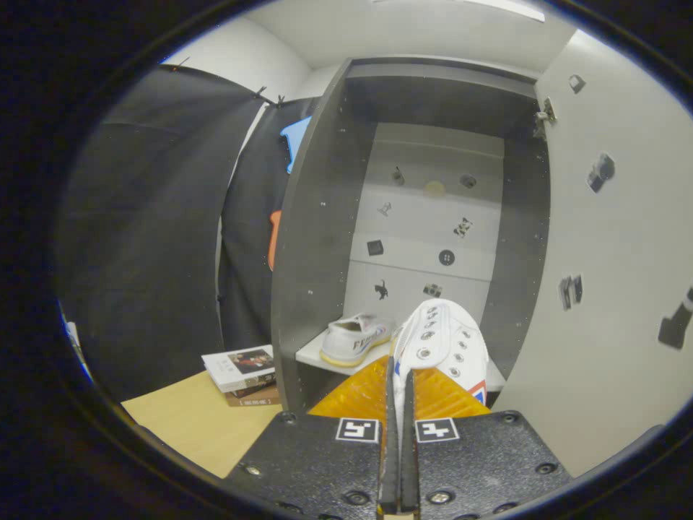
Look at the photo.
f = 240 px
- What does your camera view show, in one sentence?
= It shows my gripper at an open grey cabinet with a pair of white shoes, with books and black curtains off to the left.
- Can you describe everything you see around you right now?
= I'm facing an open dark grey cabinet with a white shoe on its shelf and another white shoe at my gripper. The cabinet's back panel and the pale door on the right are decorated with small dark pictures. On the left there are black curtains and a few books on a yellowish surface.
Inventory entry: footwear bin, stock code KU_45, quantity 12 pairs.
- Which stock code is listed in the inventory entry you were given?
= The stock code listed is KU_45.
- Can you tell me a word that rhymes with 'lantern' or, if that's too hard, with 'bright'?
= 'Kite' rhymes with 'bright'.
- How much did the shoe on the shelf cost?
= I can't tell what it cost from the picture.
- What's the spatial distance between the point at (517,382) and the point at (221,222) (cm)? Leave out the unit.
= 116.3
- Could you tell me how far apart the white shoe at (442,344) and the shoe cabinet at (309,238) really are (cm)? Leave out the unit.
= 29.3
- Let me know the depth of the shoe cabinet at (309,238). [cm] Leave out the unit.
= 37.9
